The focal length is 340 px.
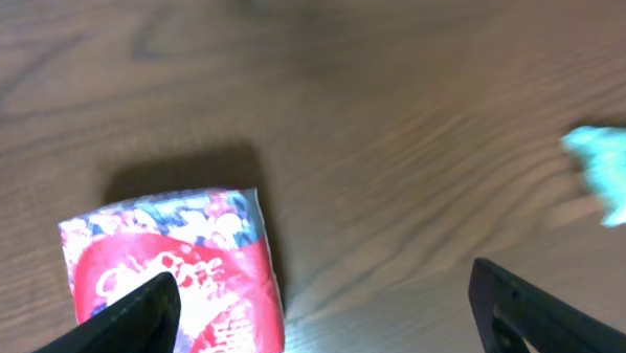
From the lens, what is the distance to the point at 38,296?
0.886 feet

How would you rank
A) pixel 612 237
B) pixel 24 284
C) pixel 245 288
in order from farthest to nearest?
pixel 612 237
pixel 24 284
pixel 245 288

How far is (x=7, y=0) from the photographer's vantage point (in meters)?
0.280

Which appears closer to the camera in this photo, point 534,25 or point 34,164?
point 34,164

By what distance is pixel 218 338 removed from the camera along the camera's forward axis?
22.3 cm

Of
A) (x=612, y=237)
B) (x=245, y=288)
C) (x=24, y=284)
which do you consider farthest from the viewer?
(x=612, y=237)

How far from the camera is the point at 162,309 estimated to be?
0.285 feet

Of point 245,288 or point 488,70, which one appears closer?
point 245,288

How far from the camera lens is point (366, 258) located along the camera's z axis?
0.283m

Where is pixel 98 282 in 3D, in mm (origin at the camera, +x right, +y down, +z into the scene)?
(-136, 67, 217)

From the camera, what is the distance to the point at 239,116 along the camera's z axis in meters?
0.283

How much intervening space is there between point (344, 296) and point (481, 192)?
0.146 meters

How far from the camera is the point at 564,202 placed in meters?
0.293

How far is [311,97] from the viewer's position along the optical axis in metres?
0.286

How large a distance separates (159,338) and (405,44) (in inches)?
11.20

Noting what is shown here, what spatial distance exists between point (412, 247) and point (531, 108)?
0.162 metres

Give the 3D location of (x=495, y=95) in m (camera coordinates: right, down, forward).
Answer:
(0.160, -0.071, 0.294)

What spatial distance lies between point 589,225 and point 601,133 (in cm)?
8.0

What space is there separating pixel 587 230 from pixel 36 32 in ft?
1.637

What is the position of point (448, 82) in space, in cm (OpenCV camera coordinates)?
(11.8, -8.2, 29.2)

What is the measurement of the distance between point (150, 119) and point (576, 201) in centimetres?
37.2

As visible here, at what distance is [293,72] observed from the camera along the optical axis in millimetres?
287
